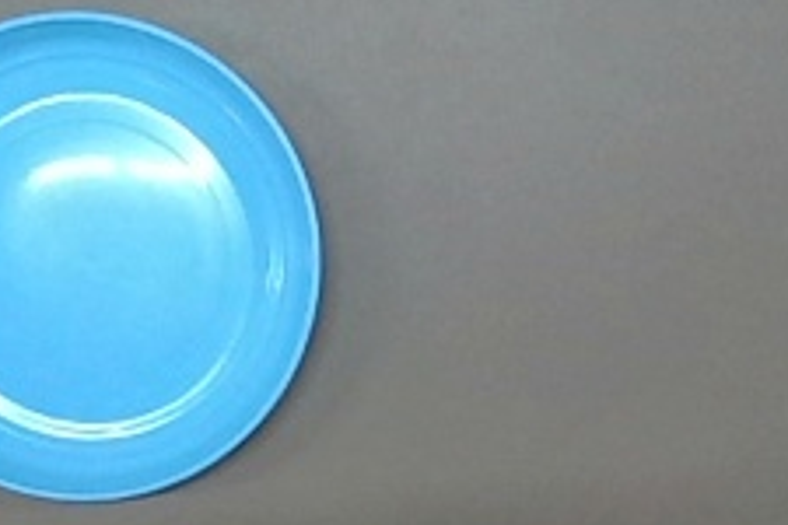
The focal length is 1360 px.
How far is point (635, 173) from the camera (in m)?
0.57
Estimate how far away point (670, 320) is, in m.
0.58
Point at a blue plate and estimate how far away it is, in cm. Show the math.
Pixel: (75, 215)
Edge pixels: (78, 15), (78, 498)
Size in the image = 498 - 15 = 483 px
Real size ~ 19.9 cm
Depth = focal length * real size / size in the image = 1360 * 19.9 / 483 = 56.0 cm
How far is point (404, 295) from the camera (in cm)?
57.8
